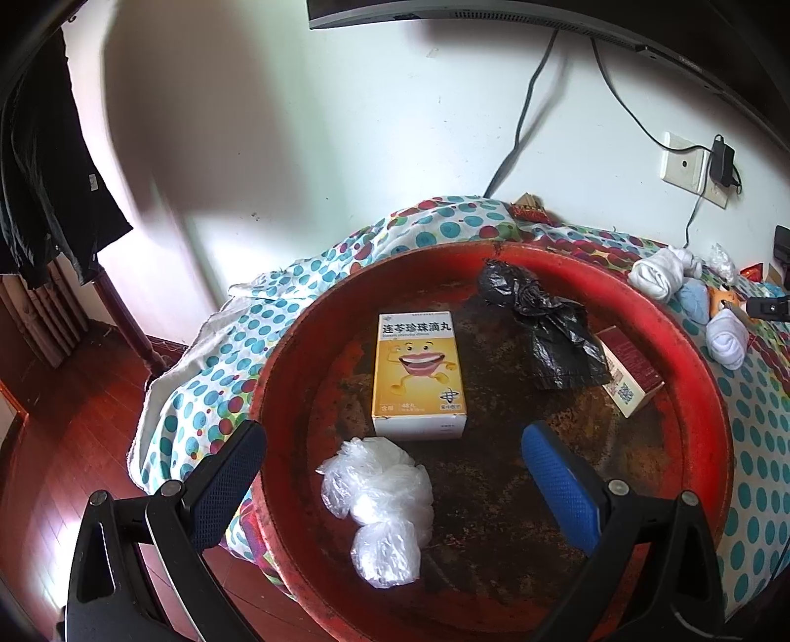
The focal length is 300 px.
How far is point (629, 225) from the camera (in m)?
0.368
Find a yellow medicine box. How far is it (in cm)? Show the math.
Pixel: (418, 391)
Edge pixels: (374, 376), (461, 374)
Size in the image = √((461 − 374)² + (376 − 374)²) = 87 px
Physical size ≈ 5.0 cm
Distance from the camera = focal length × physical size ÷ size in the image = 300 × 5.0 ÷ 87 = 17.2 cm
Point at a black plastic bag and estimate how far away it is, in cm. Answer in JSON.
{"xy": [566, 355], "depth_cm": 18.7}
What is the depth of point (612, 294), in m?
0.229
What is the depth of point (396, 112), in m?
0.364
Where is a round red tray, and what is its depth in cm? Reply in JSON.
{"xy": [494, 571], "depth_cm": 11.3}
